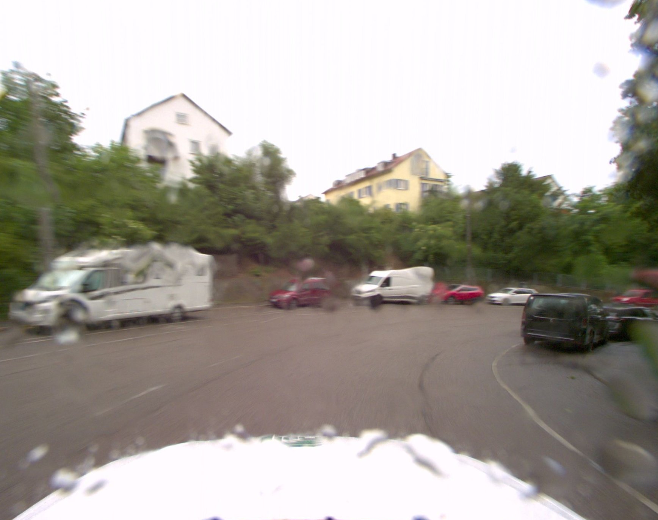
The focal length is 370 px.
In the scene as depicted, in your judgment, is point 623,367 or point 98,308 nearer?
point 623,367

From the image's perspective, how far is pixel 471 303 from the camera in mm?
31492

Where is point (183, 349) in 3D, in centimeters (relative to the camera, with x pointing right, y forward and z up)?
(-364, 864, -219)

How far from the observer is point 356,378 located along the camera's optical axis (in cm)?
685

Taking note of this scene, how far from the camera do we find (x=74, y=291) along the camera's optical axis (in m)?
10.4

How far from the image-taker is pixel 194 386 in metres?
5.49

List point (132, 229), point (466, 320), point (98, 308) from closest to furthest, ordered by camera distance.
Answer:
1. point (98, 308)
2. point (132, 229)
3. point (466, 320)

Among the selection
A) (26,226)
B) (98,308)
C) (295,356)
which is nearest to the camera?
(295,356)

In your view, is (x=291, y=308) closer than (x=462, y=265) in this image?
Yes

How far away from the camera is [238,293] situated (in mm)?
23776

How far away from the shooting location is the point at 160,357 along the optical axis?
24.7 ft

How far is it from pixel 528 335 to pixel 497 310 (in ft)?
49.2

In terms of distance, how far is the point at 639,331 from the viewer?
56.3 ft

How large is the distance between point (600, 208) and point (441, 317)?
26475 millimetres

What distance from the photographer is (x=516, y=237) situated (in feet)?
121

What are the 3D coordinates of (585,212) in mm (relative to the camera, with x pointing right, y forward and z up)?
(23861, 38536, 4210)

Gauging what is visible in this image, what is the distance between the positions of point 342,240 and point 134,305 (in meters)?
22.1

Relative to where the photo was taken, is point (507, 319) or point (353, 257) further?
point (353, 257)

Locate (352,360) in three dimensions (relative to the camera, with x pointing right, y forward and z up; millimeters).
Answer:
(517, 8539, -2331)

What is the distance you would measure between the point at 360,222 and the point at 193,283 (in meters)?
21.6

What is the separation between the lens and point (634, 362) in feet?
33.8

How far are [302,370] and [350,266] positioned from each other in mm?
26495

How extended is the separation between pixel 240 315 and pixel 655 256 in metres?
46.6
